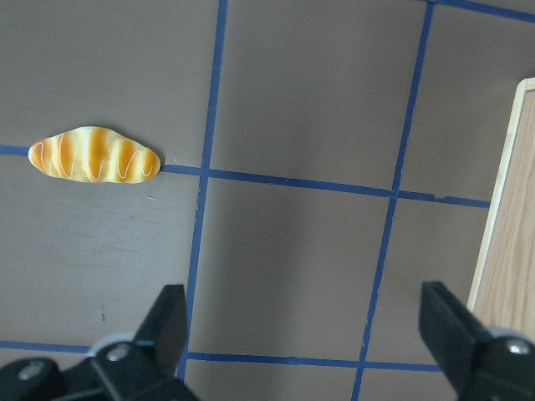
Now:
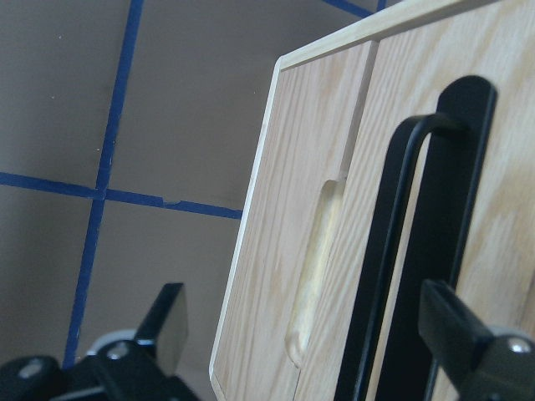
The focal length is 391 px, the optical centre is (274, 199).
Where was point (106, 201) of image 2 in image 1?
[398, 199]
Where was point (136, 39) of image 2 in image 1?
[419, 83]
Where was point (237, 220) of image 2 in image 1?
[487, 209]
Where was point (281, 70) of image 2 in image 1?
[527, 91]
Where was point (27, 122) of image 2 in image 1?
[352, 149]
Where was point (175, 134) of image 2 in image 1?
[444, 148]
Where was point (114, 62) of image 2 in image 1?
[404, 101]
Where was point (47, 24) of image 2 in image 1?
[365, 83]
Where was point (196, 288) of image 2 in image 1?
[455, 261]
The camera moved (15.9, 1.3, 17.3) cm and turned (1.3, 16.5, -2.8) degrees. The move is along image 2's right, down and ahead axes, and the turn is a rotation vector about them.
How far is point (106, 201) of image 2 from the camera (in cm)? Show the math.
Match in image 1: (398, 199)
Lens distortion: small
Without the rotation = (398, 199) rotated by (-1.3, -16.5, 2.8) degrees = (281, 211)
Shift in x = 281 - 106 = 175 px
Pixels from centre = 281 - 274 = 7 px
Depth = (focal length × move right - pixels from centre × move ahead) / shift = (391 × 15.9 - 7 × 17.3) / 175 = (6216.9 - 121.1) / 175 = 6095.8 / 175 = 34.8 cm
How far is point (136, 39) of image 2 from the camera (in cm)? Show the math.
Match in image 1: (419, 83)
Lens distortion: small
Without the rotation = (419, 83) rotated by (-1.3, -16.5, 2.8) degrees = (305, 104)
Shift in x = 305 - 136 = 169 px
Pixels from centre = 305 - 274 = 31 px
Depth = (focal length × move right - pixels from centre × move ahead) / shift = (391 × 15.9 - 31 × 17.3) / 169 = (6216.9 - 536.3) / 169 = 5680.6 / 169 = 33.6 cm
